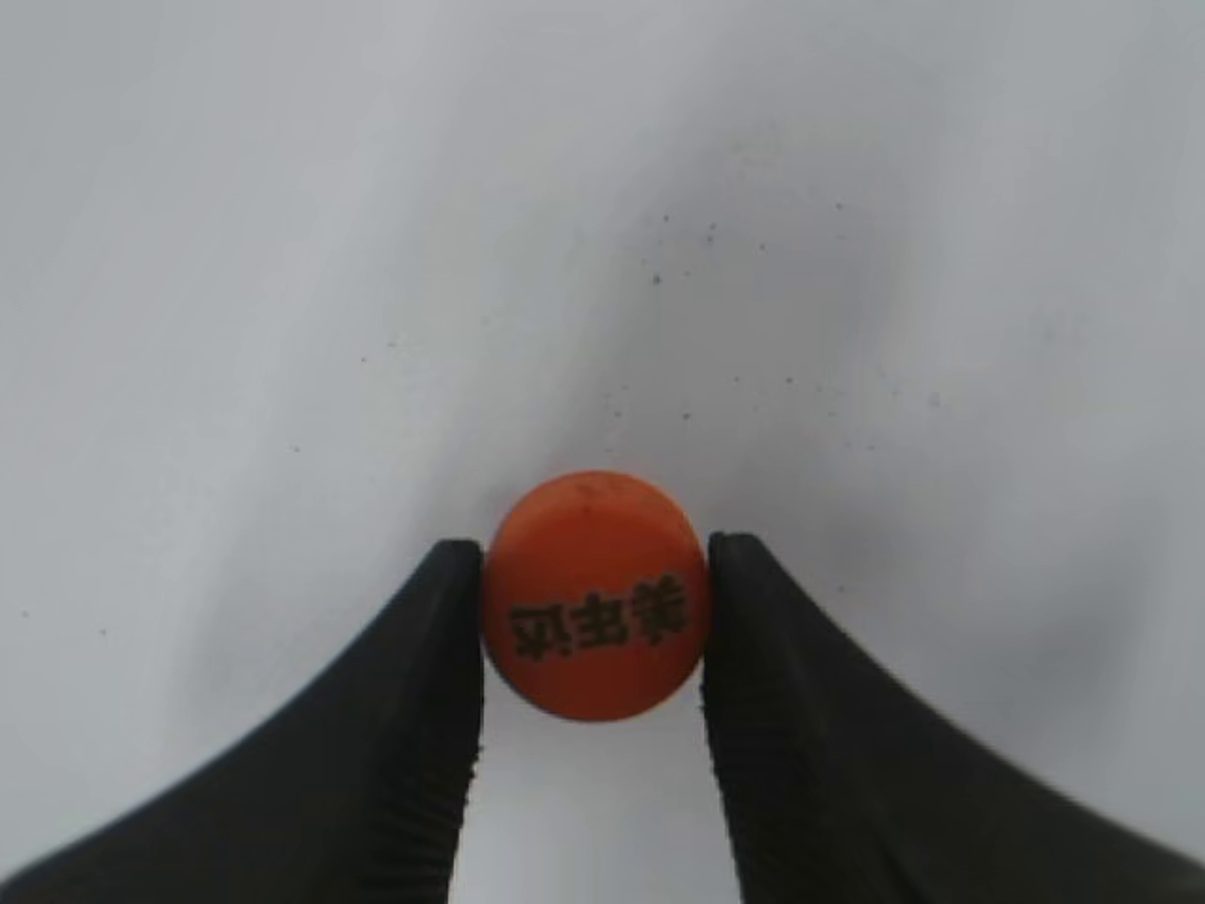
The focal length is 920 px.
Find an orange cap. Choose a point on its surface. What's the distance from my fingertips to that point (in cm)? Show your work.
Where the fingertips would meet: at (598, 611), depth ~ 12.1 cm
Orange cap: at (594, 594), depth ~ 10.9 cm
Ahead = object depth - fingertip depth = 10.9 - 12.1 = -1.2 cm
Right of the fingertips ~ 0.0 cm
Down from the fingertips ~ -0.5 cm
Total distance = sqrt(ahead**2 + right**2 + down**2) = sqrt((-1.2)**2 + 0.0**2 + (-0.5)**2) = 1.3 cm
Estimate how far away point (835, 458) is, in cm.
14.4
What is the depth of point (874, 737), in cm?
7.5
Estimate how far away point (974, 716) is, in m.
0.144
